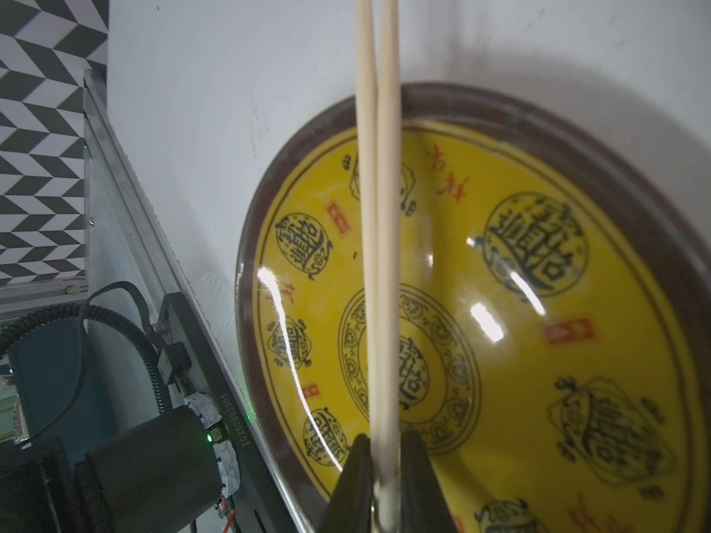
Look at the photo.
The TCP must translate sideways to align with the yellow plate located at (x=520, y=392), by 4 cm to the right.
The gripper's vertical error to the yellow plate located at (x=520, y=392), expressed in its own frame, is 3 cm up.
